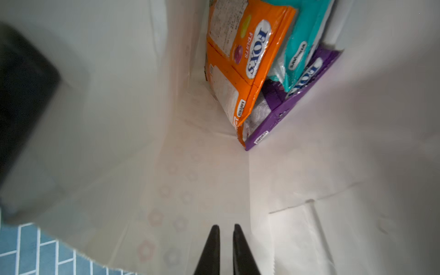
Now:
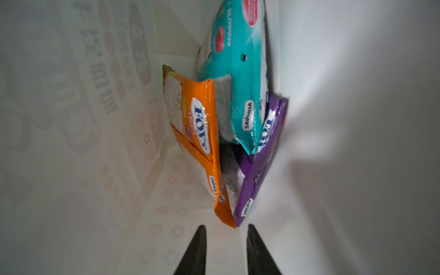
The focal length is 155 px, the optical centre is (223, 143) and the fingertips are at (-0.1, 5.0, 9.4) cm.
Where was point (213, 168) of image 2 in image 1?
[250, 93]
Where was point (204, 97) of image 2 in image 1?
[276, 22]
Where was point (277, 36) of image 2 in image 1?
out of view
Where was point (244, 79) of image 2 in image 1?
[308, 18]
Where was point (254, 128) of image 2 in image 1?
[296, 70]
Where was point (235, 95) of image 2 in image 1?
[295, 31]
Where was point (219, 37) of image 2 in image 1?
out of view
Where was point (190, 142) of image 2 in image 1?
[231, 65]
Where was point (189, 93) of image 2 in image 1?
[257, 13]
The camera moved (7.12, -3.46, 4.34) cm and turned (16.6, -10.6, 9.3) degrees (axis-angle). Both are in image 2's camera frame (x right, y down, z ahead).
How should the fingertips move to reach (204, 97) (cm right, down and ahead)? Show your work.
Same point in image 1: (276, 22)
Lens distortion: small
With the camera's turn undone = (276, 22) rotated by (-16.6, 10.6, -9.3) degrees = (283, 69)
Parallax in x = 283 - 204 = 79 px
Pixels from centre = 283 - 223 = 60 px
Depth = (focal length · move right - pixels from centre · move ahead) / parallax = (155 · 7.12 - 60 · 4.34) / 79 = (1103.6 - 260.4) / 79 = 843.2 / 79 = 10.7 cm
Right of the camera = (x - centre x) · depth / focal length = (204 - 223) · 10.7 / 155 = -1.3 cm
Down from the camera = (y - centre y) · depth / focal length = (97 - 143) · 10.7 / 155 = -3.2 cm
Offset = (right, down, depth) - fingertips = (-1.3, -3.2, 10.7) - (-0.1, 5.0, 9.4) = (-1.2, -8.2, 1.3) cm
If I closed now, would that point be between the fingertips? no
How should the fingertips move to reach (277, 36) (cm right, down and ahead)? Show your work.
Same point in image 1: out of view, so can't triangulate
Depth by eye ≈ 10.5 cm
Right of the camera ≈ 3.7 cm
Down from the camera ≈ -6.8 cm
Offset = (right, down, depth) - fingertips = (3.7, -6.8, 10.5) - (-0.1, 5.0, 9.4) = (3.8, -11.8, 1.1) cm
If I closed now, would that point be between the fingertips? no
